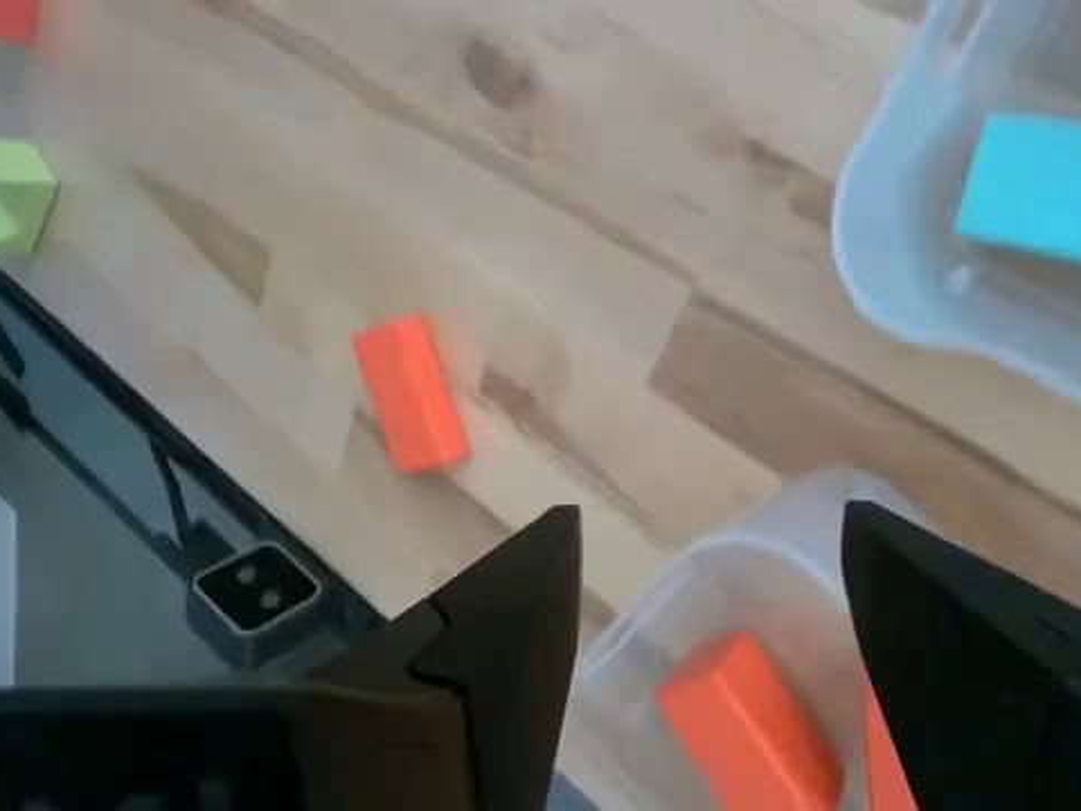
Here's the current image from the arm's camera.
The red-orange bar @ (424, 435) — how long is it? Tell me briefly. around 6.1 centimeters
